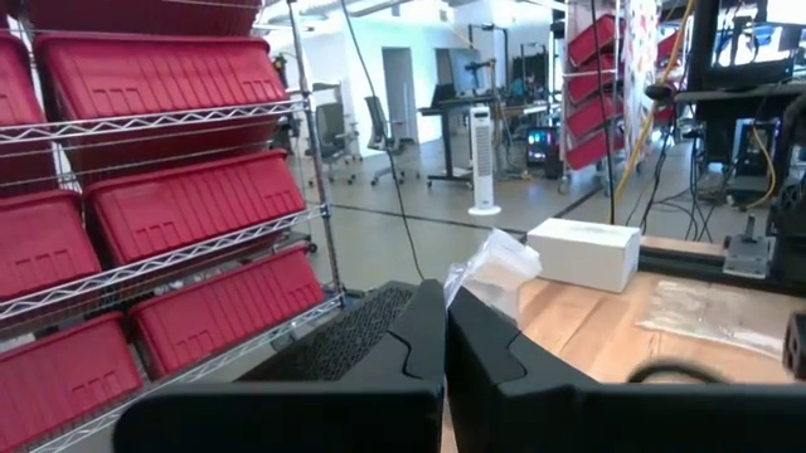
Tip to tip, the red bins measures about fifty-one centimetres.
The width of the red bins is twenty-one centimetres.
